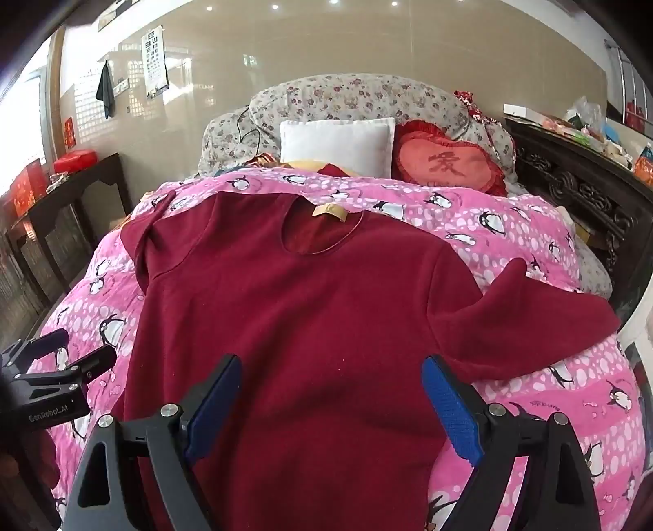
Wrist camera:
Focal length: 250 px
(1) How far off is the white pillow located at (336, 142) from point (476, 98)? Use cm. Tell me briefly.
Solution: 90.3 centimeters
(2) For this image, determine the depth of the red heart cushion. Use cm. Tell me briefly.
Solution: 68.2 centimeters from the camera.
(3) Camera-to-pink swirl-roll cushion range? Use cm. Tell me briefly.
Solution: This photo doesn't show any pink swirl-roll cushion.
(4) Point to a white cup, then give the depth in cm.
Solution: There isn't a white cup in this view.
